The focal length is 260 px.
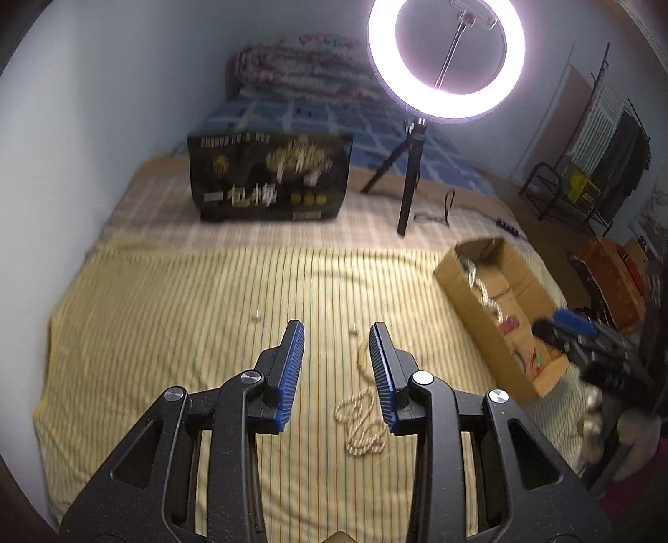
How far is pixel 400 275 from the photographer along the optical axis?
1.229 feet

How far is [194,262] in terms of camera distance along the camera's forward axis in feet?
1.03

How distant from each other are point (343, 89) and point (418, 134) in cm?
77.3

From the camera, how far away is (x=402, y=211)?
17.35 inches

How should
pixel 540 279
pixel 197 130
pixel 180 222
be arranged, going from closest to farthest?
pixel 180 222
pixel 540 279
pixel 197 130

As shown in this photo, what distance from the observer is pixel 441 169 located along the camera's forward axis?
735 mm

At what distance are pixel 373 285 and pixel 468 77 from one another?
35.3cm

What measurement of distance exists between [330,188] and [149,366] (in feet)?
1.15

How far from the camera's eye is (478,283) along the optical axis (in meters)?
0.38

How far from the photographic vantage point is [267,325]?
11.36 inches

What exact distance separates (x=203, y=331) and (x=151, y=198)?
303 millimetres

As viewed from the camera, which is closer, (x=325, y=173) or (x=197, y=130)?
(x=325, y=173)

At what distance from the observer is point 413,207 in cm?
51.3

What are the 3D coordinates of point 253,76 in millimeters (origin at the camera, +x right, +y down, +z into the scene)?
(-329, -755, 801)

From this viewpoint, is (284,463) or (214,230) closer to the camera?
(284,463)

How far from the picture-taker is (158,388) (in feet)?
0.67

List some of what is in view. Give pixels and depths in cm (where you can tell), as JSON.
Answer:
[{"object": "tripod", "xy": [411, 183], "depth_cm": 41.2}, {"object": "black printed bag", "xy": [269, 176], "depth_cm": 35.0}, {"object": "cream bead necklace", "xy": [360, 422]}, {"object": "yellow striped sheet", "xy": [166, 313], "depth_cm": 26.0}]

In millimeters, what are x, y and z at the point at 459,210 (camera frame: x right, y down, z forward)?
(294, -126, 550)
